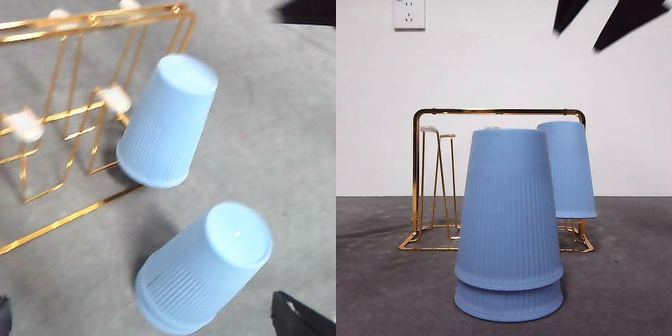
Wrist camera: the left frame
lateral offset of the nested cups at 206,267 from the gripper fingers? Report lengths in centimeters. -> It's 4.8 centimeters to the right.
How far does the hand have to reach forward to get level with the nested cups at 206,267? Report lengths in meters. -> 0.166 meters ahead.
